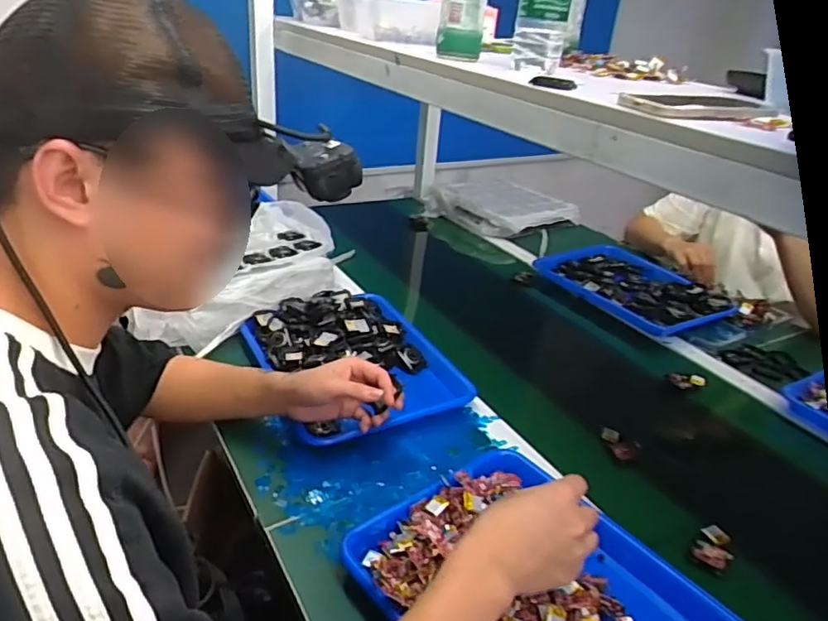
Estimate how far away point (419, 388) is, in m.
0.853
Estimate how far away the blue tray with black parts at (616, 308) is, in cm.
107.0
